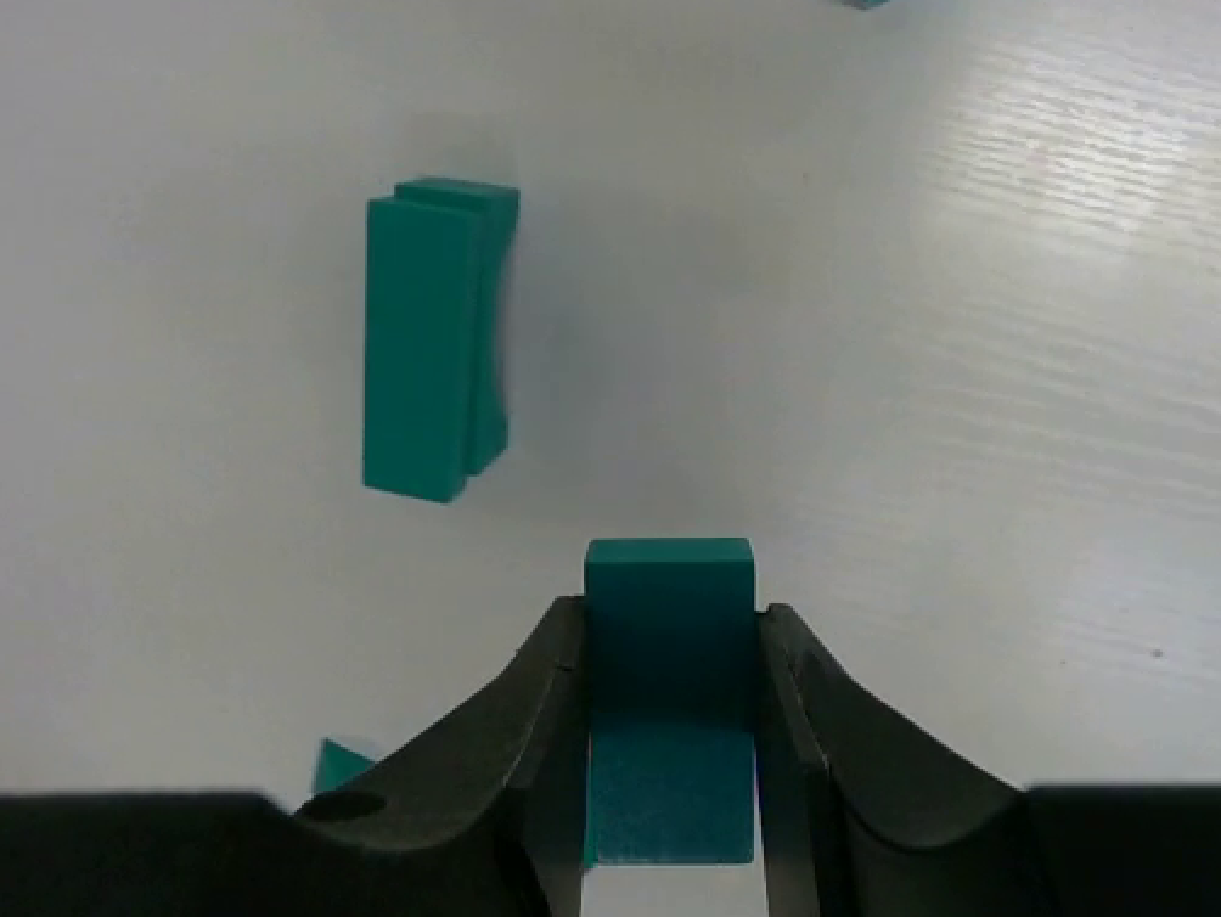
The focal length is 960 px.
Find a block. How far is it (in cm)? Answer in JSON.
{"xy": [667, 604], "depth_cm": 13.7}
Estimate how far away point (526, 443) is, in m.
0.28
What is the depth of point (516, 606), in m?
0.30
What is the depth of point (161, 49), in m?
0.26
